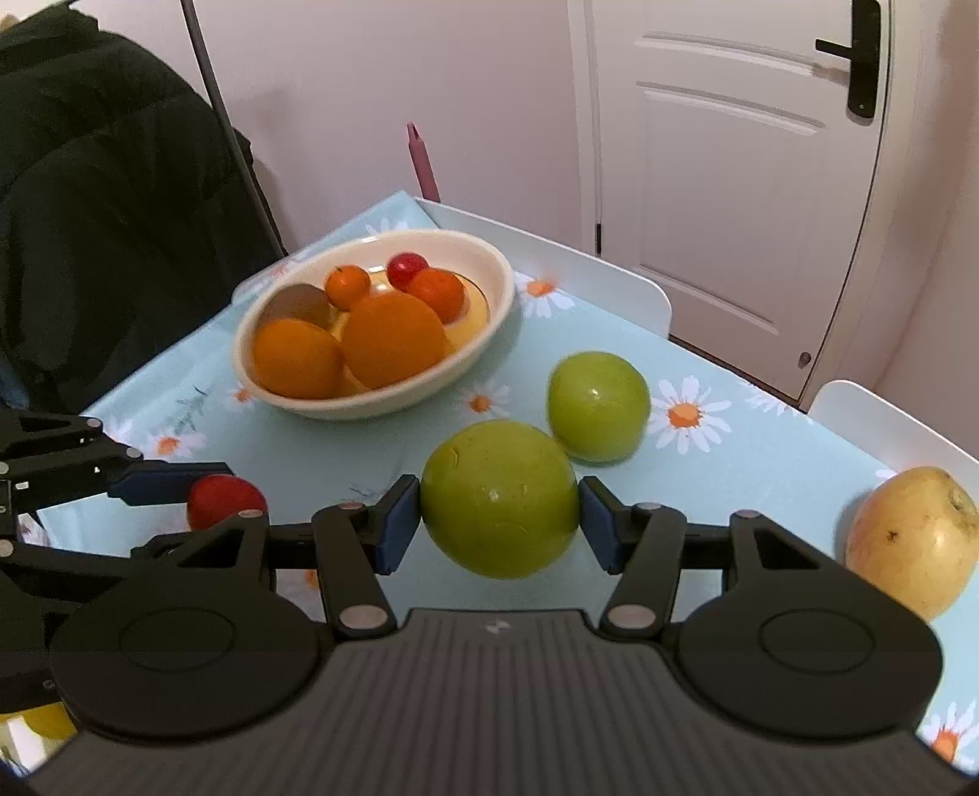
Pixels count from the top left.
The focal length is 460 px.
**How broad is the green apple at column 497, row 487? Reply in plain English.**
Something like 1.8 in.

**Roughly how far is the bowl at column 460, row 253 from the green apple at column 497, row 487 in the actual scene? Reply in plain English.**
I'd say 10.4 in.

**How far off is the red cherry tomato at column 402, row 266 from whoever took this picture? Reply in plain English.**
It's 13.2 in away.

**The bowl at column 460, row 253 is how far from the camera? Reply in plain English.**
Roughly 13.7 in from the viewpoint.

